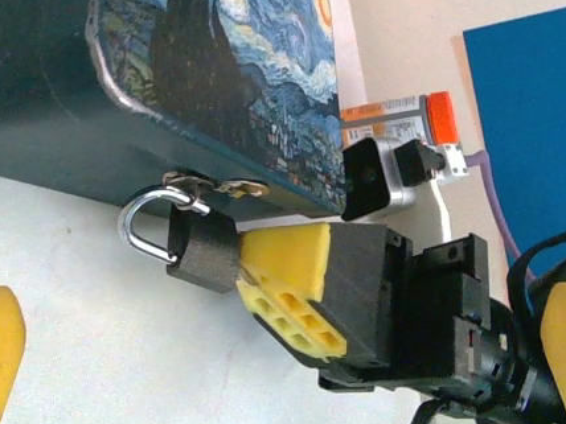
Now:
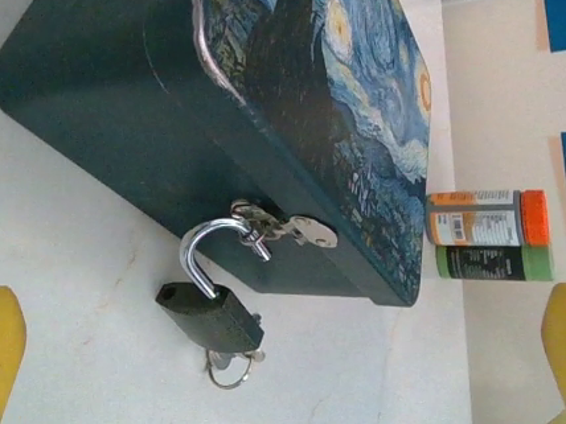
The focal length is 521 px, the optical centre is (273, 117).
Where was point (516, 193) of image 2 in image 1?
[422, 98]
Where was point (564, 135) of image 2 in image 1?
[465, 33]
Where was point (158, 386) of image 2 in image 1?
[25, 380]
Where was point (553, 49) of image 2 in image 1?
out of view
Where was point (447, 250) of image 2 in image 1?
hidden
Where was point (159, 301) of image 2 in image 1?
hidden
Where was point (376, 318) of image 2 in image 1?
hidden
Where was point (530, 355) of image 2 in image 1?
hidden
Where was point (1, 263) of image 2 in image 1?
out of view
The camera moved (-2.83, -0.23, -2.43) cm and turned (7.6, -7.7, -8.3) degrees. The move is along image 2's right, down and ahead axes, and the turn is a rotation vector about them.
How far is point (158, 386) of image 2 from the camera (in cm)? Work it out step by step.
Match in image 1: (25, 380)
Lens distortion: small
Without the rotation = (25, 380) rotated by (-7.6, 7.7, 8.3) degrees = (52, 418)
Disparity in x = 52 - 158 = -106 px
Pixels from centre = 52 - 273 = -221 px
Depth = (focal length * move right - pixels from centre * move ahead) / disparity = (521 * (-2.83) - (-221) * (-2.43)) / (-106) = (-1474.43 - 537.03) / (-106) = -2011.46 / (-106) = 19.0 cm
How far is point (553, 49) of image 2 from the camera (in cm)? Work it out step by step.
Match in image 1: out of view, so can't triangulate
Depth: about 70.1 cm
